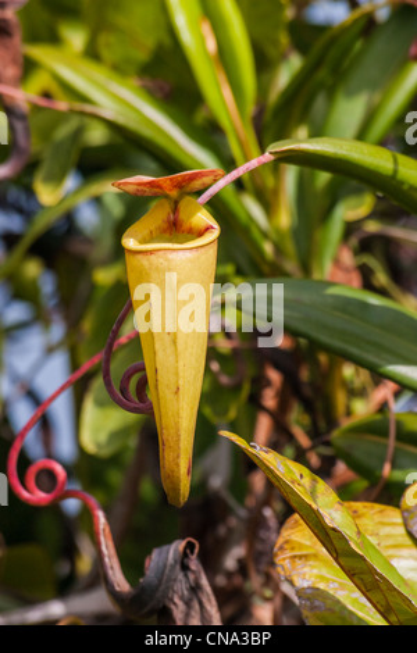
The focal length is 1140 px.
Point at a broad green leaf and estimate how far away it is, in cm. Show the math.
Position in the image: (154, 132)
Endpoints: (32, 46), (271, 252)
Size in pixels = sqrt((271 - 32)^2 + (252 - 46)^2) = 316 px
True size: about 19.1 cm
Depth = focal length * true size / size in pixels = 1140 * 19.1 / 316 = 68.9 cm
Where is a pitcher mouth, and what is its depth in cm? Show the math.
Position in the image: (171, 227)
Endpoints: (123, 236), (214, 220)
Size in pixels = sqrt((214 - 123)^2 + (236 - 220)^2) = 92 px
True size: about 3.9 cm
Depth = focal length * true size / size in pixels = 1140 * 3.9 / 92 = 48.3 cm
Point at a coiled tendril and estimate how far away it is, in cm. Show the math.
Position in the image: (52, 464)
Endpoints: (24, 500), (135, 331)
Size in pixels = sqrt((135 - 24)^2 + (500 - 331)^2) = 202 px
True size: about 9.5 cm
Depth = focal length * true size / size in pixels = 1140 * 9.5 / 202 = 53.6 cm
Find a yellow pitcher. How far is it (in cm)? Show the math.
Position in the image: (173, 309)
Endpoints: (173, 175), (178, 506)
Size in pixels = sqrt((178 - 173)^2 + (506 - 175)^2) = 331 px
True size: about 13.0 cm
Depth = focal length * true size / size in pixels = 1140 * 13.0 / 331 = 44.8 cm
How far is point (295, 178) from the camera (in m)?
0.740
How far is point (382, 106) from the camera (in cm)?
67.0
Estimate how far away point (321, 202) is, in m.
0.674
